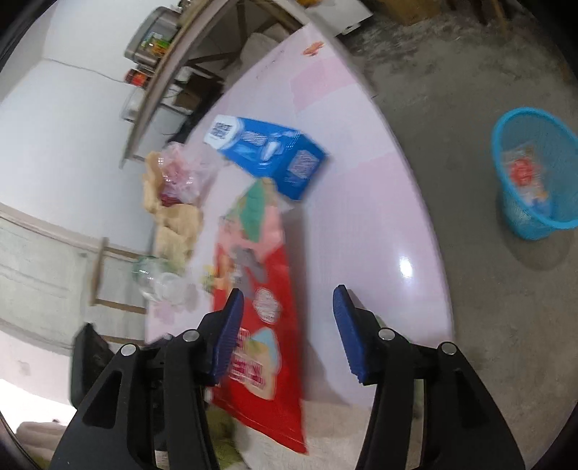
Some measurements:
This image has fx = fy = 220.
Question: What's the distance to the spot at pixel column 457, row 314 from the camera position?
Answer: 39.5 cm

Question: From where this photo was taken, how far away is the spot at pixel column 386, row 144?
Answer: 13.2 cm

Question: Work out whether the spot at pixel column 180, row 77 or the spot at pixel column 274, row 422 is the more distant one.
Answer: the spot at pixel column 180, row 77

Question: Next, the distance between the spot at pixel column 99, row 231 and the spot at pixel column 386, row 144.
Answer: 176.9 cm

